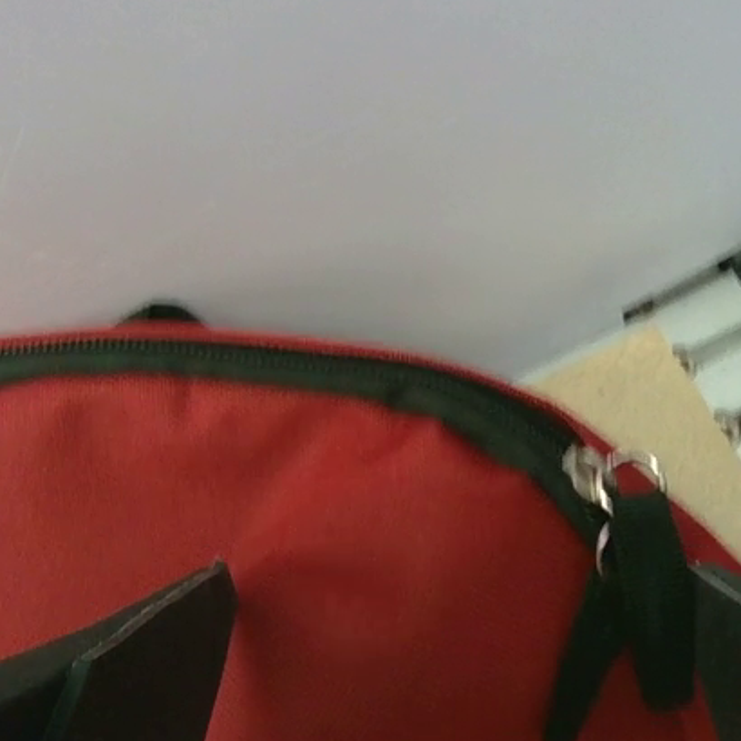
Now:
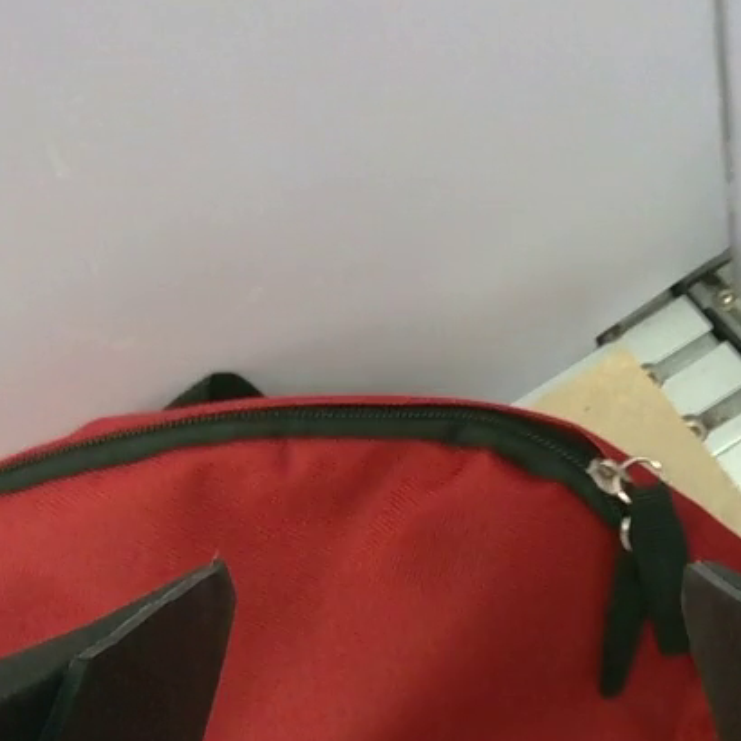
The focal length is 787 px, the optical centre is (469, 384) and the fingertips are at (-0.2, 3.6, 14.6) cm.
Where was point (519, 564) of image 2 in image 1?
[466, 576]
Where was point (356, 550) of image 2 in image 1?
[266, 530]
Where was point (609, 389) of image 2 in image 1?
[630, 373]
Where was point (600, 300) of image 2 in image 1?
[631, 269]
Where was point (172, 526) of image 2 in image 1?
[35, 474]
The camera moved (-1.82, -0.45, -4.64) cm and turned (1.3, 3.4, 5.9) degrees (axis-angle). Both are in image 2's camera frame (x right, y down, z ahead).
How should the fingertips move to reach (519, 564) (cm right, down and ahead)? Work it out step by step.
Same point in image 1: (466, 576)
Lens distortion: small
Without the rotation = (466, 576) rotated by (-1.3, -3.4, -5.9) degrees = (440, 597)
Parallax in x = 440 − 519 = -79 px
Pixels from centre = 440 − 469 = -29 px
Depth = (focal length × move right − pixels from centre × move ahead) / parallax = (787 × (-1.82) − (-29) × (-4.64)) / (-79) = (-1432.34 − 134.56) / (-79) = -1566.9 / (-79) = 19.8 cm
Right of the camera = (x − centre x) × depth / focal length = (519 − 469) × 19.8 / 787 = 1.3 cm
Down from the camera = (y − centre y) × depth / focal length = (564 − 384) × 19.8 / 787 = 4.5 cm
Offset = (right, down, depth) − fingertips = (1.3, 4.5, 19.8) − (-0.2, 3.6, 14.6) = (1.5, 0.9, 5.2) cm
Would the fingertips close on that exact spot? no
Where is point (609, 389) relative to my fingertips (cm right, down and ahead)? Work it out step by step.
Same point in image 1: (630, 373)
Lens distortion: small
Without the rotation = (630, 373) rotated by (-1.3, -3.4, -5.9) degrees = (581, 377)
Parallax in x = 581 − 609 = -28 px
Pixels from centre = 581 − 469 = 112 px
Depth = (focal length × move right − pixels from centre × move ahead) / parallax = (787 × (-1.82) − 112 × (-4.64)) / (-28) = (-1432.34 − (-519.68)) / (-28) = -912.66 / (-28) = 32.6 cm
Right of the camera = (x − centre x) × depth / focal length = (609 − 469) × 32.6 / 787 = 5.8 cm
Down from the camera = (y − centre y) × depth / focal length = (389 − 384) × 32.6 / 787 = 0.2 cm
Offset = (right, down, depth) − fingertips = (5.8, 0.2, 32.6) − (-0.2, 3.6, 14.6) = (6.0, -3.4, 18.0) cm
Would the fingertips close on that exact spot? no
